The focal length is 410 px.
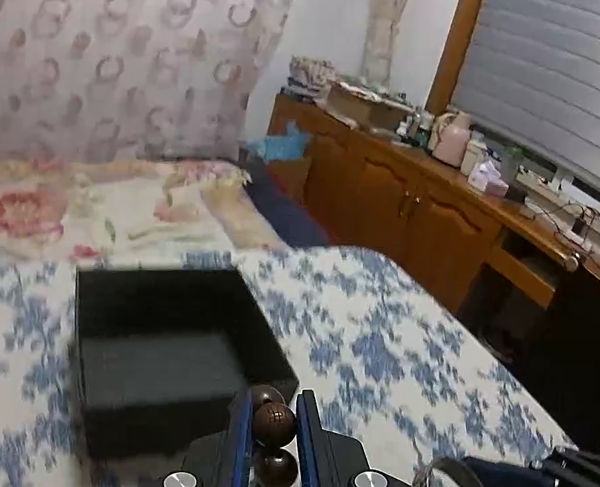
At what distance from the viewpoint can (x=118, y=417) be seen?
0.186m

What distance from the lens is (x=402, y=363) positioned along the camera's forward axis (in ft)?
1.225

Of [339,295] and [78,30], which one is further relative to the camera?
[78,30]

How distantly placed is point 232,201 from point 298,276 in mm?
886

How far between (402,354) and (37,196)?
1.090 meters

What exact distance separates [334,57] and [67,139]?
1.617 meters

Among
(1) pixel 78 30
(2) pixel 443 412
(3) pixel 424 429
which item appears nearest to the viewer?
(3) pixel 424 429

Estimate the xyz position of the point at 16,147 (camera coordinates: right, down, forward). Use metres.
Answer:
(-1.372, -0.529, 1.646)

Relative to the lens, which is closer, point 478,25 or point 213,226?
point 213,226

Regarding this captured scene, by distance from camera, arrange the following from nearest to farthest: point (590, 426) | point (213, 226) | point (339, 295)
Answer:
1. point (339, 295)
2. point (590, 426)
3. point (213, 226)

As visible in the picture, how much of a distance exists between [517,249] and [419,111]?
3.192ft

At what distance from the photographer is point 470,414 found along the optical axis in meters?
0.334

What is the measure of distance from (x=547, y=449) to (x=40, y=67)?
2.171 metres

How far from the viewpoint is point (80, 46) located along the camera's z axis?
63.34 inches

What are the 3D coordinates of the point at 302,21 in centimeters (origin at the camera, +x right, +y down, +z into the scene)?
(3.3, -130.0, 215.8)

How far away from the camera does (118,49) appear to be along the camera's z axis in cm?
172.1

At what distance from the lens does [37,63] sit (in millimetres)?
1519

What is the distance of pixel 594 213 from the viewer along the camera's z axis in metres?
1.343

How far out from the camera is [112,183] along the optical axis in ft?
3.956

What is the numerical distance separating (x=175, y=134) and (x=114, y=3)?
80.4 cm

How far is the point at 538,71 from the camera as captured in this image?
153.9 cm

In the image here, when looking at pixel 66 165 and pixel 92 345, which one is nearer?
pixel 92 345

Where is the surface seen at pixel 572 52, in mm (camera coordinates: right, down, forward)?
(1195, -886, 1385)
